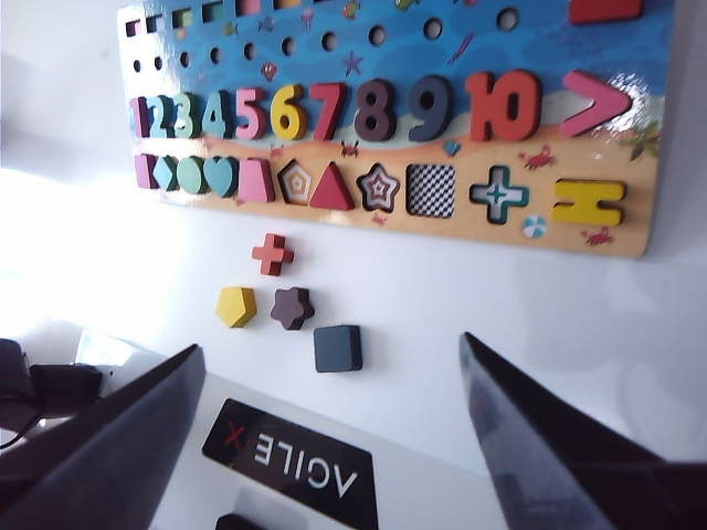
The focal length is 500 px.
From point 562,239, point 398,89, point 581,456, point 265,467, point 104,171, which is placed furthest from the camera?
point 104,171

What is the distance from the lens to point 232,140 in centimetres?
40.3

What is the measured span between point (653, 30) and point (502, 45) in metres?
0.07

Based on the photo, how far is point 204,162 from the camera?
1.368 ft

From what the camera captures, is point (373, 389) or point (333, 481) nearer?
point (373, 389)

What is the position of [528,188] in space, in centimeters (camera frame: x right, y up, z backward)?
(9.5, 4.2, -28.4)

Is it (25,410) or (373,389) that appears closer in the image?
(373,389)

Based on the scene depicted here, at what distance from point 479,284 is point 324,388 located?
0.446 ft

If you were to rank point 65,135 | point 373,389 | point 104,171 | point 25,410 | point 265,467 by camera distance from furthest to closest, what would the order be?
1. point 65,135
2. point 104,171
3. point 25,410
4. point 265,467
5. point 373,389

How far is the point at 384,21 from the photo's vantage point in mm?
309

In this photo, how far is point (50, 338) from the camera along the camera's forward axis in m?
0.57

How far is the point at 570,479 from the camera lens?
0.07 meters

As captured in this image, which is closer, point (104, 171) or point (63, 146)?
point (104, 171)

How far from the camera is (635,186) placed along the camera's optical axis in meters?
0.25

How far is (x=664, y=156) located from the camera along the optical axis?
10.06 inches

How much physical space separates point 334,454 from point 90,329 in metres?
0.31

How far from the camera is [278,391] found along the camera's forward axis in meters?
0.38

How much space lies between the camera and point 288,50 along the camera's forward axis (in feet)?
1.17

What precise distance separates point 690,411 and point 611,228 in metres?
0.10

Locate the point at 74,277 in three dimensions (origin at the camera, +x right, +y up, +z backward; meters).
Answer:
(-0.314, -0.016, -0.556)

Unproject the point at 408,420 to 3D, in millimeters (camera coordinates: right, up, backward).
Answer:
(31, -101, -325)

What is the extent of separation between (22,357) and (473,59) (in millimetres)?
471

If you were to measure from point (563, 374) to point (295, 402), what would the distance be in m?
0.19
